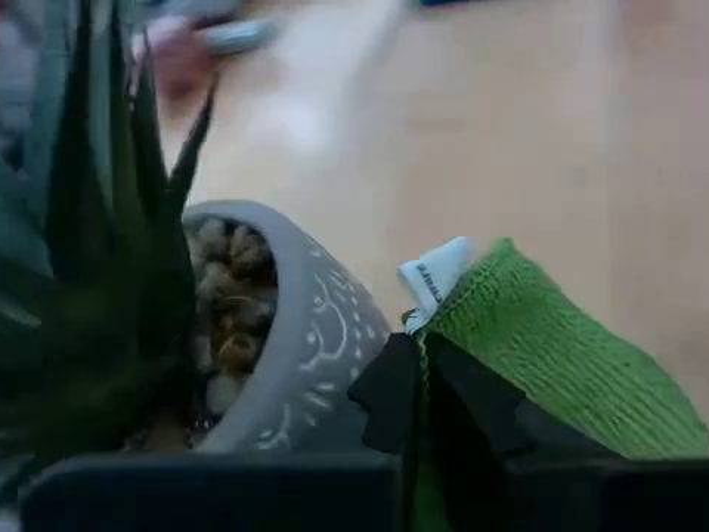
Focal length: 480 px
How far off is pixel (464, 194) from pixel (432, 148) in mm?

Between pixel (432, 148) and pixel (464, 194), the distance is 44 mm.

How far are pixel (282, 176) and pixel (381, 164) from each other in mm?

The segment joining pixel (282, 176) and pixel (381, 164) has a length of 63 mm.

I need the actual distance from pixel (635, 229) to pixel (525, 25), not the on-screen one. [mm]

Pixel (635, 229) and pixel (525, 25) are 189 mm apart.

